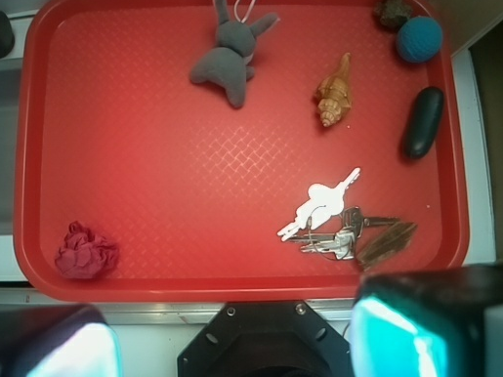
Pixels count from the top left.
Looking at the picture, what's the actual width of the blue ball at (x=418, y=39) (inches)? Number only. -> 1.7
distance from the gray animal at (x=229, y=51) to the blue ball at (x=418, y=39) (inches)? Number only. -> 7.1
Judging from the image, how far is the red tray at (x=234, y=215) from the tan seashell at (x=334, y=91) (inches)? Number only. -> 5.6
